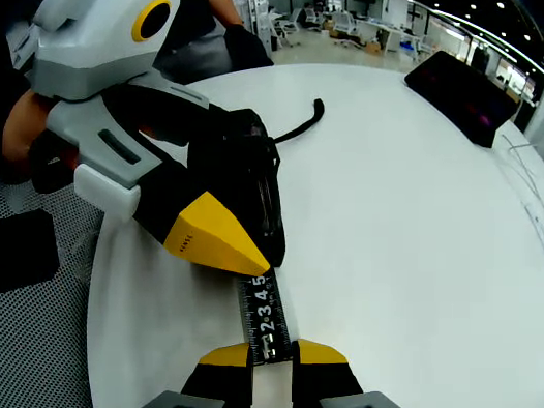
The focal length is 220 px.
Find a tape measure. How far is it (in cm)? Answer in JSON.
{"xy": [263, 316], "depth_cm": 11.3}
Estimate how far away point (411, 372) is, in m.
0.107
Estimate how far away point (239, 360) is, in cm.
8.1
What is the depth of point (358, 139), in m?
0.221
